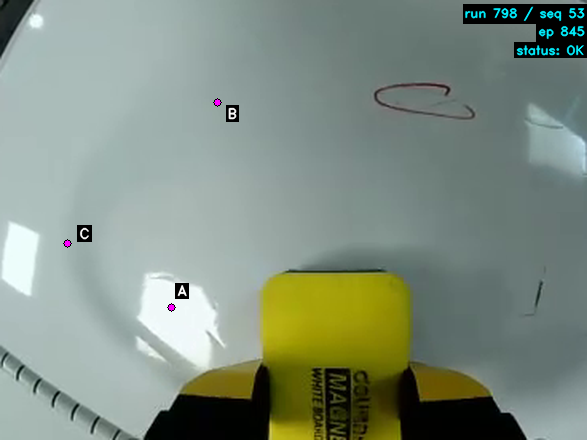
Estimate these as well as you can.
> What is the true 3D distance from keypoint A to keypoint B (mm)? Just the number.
102
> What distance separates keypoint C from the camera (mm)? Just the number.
161
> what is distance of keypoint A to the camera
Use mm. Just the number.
147
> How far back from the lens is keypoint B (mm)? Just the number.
161
